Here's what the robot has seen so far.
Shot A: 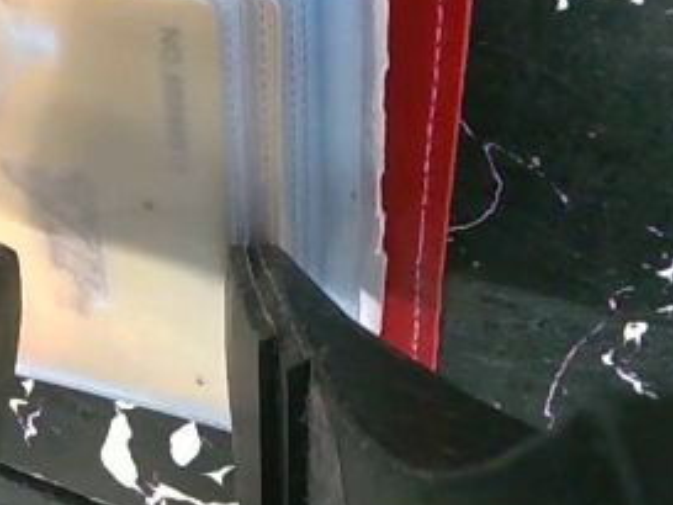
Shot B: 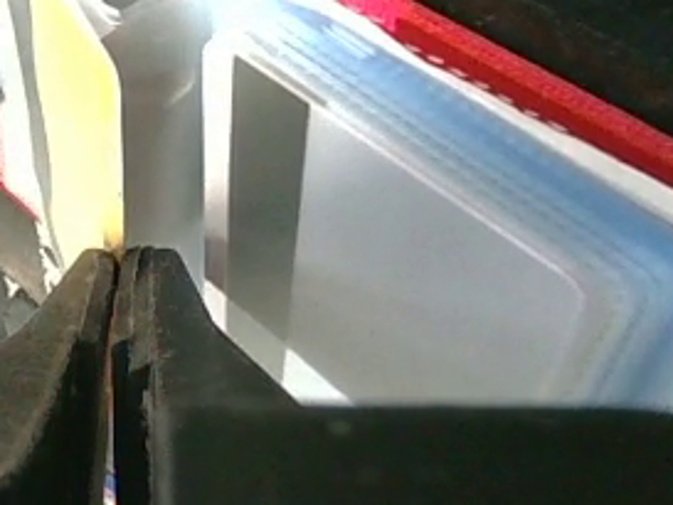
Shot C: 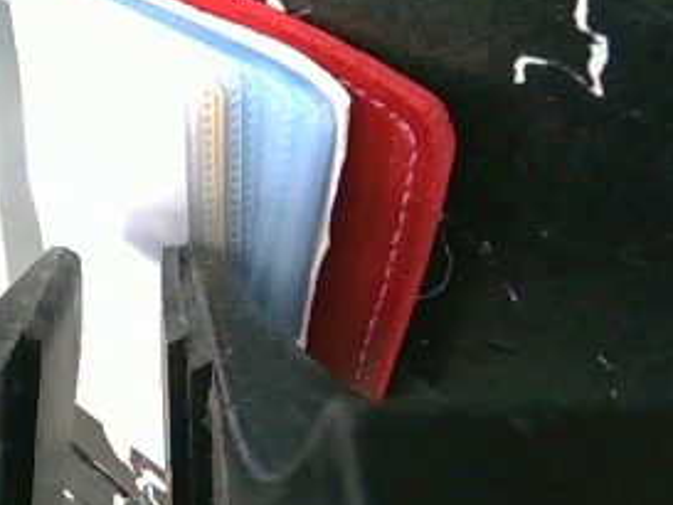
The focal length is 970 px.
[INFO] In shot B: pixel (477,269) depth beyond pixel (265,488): 7.2 cm
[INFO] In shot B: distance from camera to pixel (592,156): 10.0 cm
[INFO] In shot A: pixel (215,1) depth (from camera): 11.8 cm
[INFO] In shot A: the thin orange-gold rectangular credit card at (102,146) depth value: 14.0 cm
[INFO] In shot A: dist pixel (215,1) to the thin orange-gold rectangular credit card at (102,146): 3.4 cm
